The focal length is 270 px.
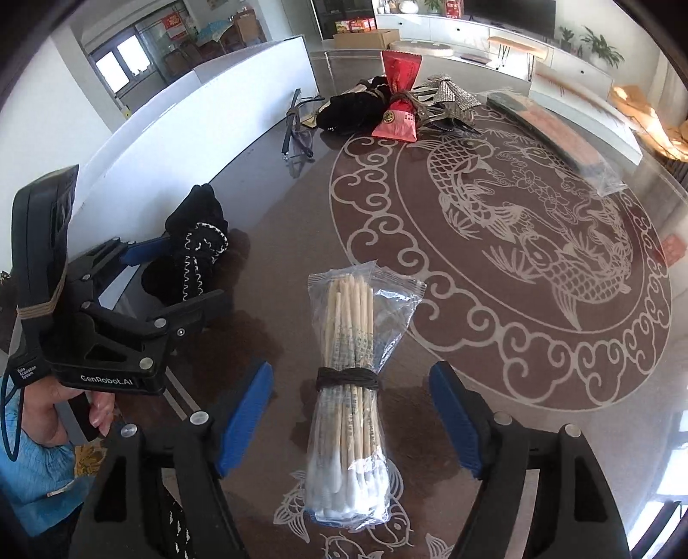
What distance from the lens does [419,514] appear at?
0.335 ft

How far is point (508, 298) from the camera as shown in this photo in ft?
0.469

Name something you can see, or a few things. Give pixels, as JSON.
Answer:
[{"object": "dark band", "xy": [349, 378]}]

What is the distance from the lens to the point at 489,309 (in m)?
0.143

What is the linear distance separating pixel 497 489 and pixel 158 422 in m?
0.213

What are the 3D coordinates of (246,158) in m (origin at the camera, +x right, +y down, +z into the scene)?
(-0.115, -0.154, 0.254)

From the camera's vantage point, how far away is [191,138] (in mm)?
200

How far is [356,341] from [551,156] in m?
0.276

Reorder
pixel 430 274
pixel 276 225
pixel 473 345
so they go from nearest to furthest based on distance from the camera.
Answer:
pixel 473 345 < pixel 430 274 < pixel 276 225

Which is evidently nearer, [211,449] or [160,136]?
[211,449]

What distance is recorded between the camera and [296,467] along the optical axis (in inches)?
4.90

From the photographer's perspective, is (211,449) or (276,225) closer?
(211,449)

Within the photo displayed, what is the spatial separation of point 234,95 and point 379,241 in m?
0.234

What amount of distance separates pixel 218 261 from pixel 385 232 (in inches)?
5.19

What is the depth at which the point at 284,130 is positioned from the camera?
0.870 feet

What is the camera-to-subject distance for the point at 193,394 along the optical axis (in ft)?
0.496

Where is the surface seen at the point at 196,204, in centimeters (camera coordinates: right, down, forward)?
(-11.7, -7.0, 17.1)

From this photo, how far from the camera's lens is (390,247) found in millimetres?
171
